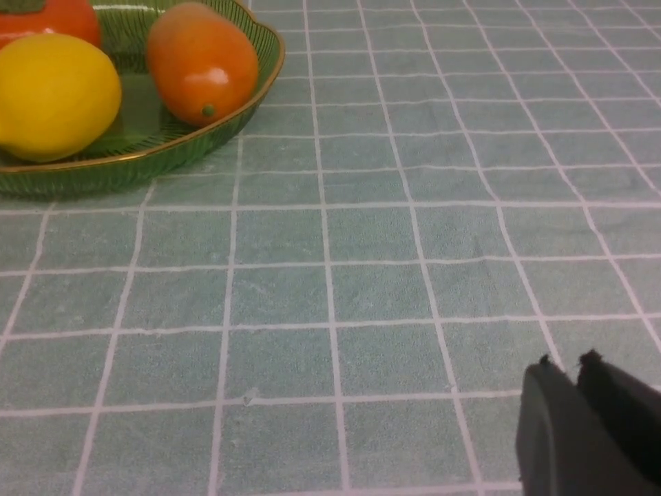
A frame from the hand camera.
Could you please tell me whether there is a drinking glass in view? No, there isn't.
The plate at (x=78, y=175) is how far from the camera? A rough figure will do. 0.31 m
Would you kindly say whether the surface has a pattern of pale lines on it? Yes, the surface has a grid of pale lines.
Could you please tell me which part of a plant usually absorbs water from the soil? The roots
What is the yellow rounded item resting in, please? A green dish
